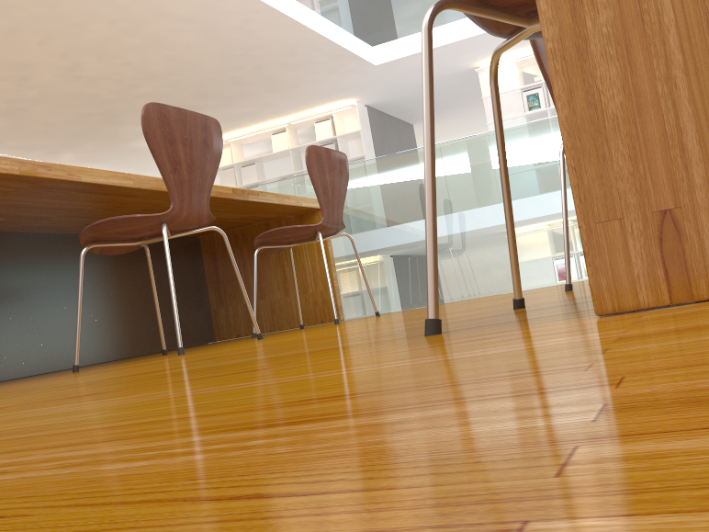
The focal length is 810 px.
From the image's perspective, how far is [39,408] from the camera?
70cm

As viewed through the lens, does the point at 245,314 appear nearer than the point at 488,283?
No

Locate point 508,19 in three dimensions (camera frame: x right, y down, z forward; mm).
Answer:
(179, -286, 943)

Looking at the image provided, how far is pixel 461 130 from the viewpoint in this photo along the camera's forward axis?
13826mm

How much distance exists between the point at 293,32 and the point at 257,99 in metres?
1.88

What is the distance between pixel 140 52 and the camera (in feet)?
26.4

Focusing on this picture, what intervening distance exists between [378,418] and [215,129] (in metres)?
2.30

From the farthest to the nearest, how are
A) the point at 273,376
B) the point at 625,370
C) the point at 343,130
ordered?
the point at 343,130, the point at 273,376, the point at 625,370

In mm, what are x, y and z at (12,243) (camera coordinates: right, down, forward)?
(-1310, -88, 3118)

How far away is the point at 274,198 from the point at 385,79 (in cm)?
667

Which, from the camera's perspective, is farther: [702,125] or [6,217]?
[6,217]

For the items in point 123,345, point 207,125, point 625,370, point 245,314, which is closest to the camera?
point 625,370

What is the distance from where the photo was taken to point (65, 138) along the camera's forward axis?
10275 millimetres

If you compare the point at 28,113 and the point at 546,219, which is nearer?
the point at 546,219

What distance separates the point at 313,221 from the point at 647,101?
3.43m

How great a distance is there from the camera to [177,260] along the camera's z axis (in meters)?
4.07

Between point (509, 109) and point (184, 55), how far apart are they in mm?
3955

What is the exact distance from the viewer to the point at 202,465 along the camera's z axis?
24cm

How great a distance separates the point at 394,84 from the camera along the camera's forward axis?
33.5 feet

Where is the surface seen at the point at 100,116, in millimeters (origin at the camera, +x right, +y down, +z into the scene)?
(-3019, -1780, 9665)

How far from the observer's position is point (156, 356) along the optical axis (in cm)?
256

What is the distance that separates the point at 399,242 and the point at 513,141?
0.72m

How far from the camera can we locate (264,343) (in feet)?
6.08
